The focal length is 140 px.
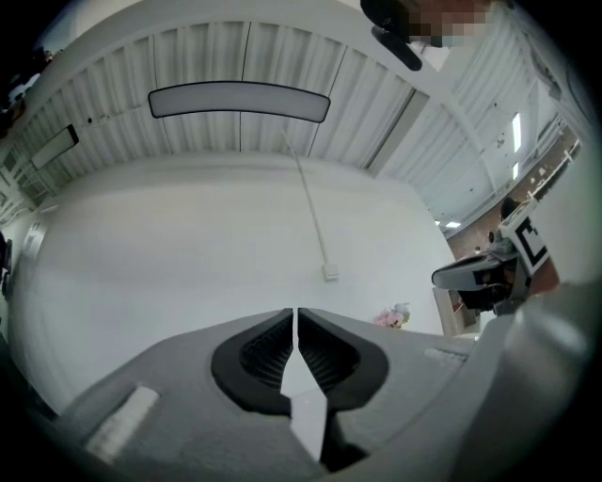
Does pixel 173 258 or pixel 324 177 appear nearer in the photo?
pixel 173 258

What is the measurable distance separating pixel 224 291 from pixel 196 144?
4.757 feet

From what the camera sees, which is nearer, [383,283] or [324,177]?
[383,283]

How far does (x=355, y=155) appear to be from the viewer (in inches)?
59.51

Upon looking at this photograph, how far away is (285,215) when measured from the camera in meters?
0.960

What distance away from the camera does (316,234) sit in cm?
93.1

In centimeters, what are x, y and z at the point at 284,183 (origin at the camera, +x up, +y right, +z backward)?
(46.4, -11.6, -113.2)

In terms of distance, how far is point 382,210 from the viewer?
1.274 metres

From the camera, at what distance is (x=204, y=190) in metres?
0.923

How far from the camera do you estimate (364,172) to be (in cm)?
161.0

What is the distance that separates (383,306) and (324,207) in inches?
32.04

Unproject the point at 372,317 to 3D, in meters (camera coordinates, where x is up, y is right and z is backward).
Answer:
(-0.466, 0.433, -0.720)

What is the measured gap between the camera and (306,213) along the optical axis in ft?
3.318

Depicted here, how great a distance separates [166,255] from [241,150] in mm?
1202

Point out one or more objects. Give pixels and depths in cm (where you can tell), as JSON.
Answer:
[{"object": "small box", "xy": [329, 272], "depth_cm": 77.5}, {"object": "long light panel", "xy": [240, 101]}]

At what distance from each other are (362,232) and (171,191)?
4.997ft

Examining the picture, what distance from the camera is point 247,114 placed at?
38.44 inches

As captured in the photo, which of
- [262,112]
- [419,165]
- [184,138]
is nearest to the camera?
[262,112]
